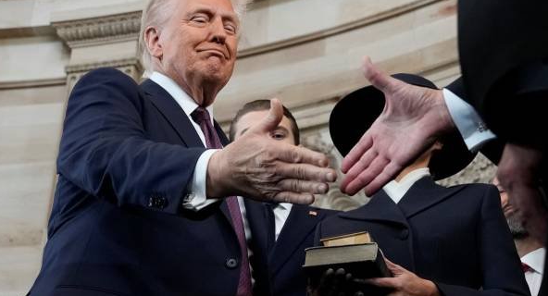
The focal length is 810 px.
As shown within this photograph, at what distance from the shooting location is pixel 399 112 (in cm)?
148

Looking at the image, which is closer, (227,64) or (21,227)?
(227,64)

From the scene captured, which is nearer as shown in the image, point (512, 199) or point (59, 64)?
point (512, 199)

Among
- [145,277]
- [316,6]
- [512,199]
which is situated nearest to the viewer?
[512,199]

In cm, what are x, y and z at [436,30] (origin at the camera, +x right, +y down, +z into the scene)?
(92, -66, 458)

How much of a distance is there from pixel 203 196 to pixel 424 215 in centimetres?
77

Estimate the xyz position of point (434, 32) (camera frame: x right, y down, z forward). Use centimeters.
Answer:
(91, -66, 459)

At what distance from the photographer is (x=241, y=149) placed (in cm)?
147

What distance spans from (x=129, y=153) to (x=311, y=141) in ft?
10.1

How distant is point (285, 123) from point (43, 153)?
2935 millimetres

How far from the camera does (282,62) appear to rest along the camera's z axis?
5.16 m

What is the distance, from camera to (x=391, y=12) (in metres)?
4.84

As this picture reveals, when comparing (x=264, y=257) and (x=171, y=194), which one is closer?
(x=171, y=194)

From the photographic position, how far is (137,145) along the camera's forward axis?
1654 millimetres

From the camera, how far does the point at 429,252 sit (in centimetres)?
204

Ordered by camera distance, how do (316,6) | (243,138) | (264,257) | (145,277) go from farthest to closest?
(316,6), (264,257), (145,277), (243,138)

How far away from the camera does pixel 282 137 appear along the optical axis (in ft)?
9.99

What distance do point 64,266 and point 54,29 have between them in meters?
4.36

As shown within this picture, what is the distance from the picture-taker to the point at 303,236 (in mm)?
2452

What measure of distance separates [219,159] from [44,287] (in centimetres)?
56

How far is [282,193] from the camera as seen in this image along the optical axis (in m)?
1.45

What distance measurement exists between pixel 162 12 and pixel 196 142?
1.76 feet

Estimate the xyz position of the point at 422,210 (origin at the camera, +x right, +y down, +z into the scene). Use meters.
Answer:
(0.39, 0.16, 2.13)
